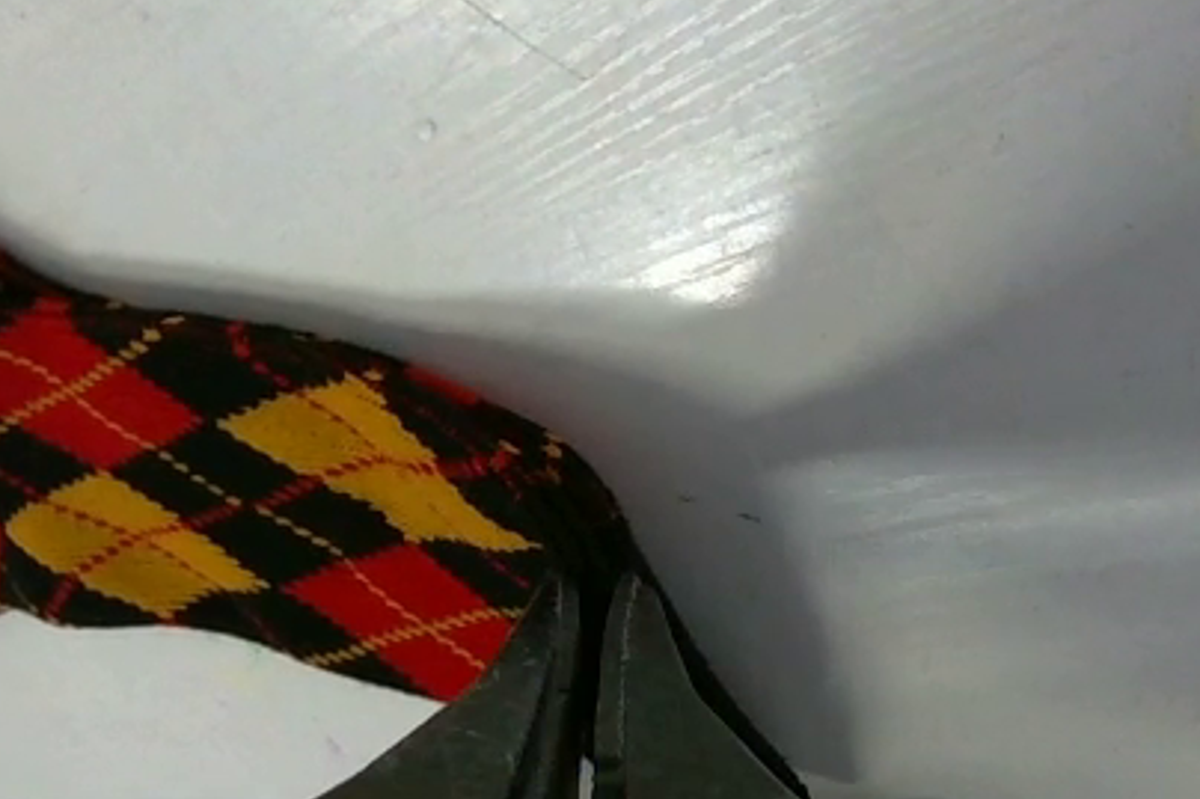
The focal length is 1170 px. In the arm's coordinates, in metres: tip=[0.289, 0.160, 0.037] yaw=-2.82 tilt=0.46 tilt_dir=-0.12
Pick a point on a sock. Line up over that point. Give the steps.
Sock: at (114, 491)
Going straight down, the gripper lands at: (687, 483)
Gap right in the picture ~ -0.106 m
Gap up in the picture ~ -0.026 m
Picture right, in the arm's axes = (cos(yaw), sin(yaw)) = (cos(-2.82), sin(-2.82)) = (-0.949, -0.316)
Picture up, in the arm's axes = (-sin(yaw), cos(yaw)) = (0.316, -0.949)
Move = gap right * picture right + gap up * picture up = -0.106 * (-0.949, -0.316) + (-0.026) * (0.316, -0.949) = (0.092, 0.058) m
New position = tip + move = (0.289, 0.160) + (0.092, 0.058) = (0.381, 0.218) m
Length of the move = sqrt(0.092**2 + 0.058**2) = 0.109 m
Already lined up (within 0.02 m)? 0.109 >= 0.02, so no
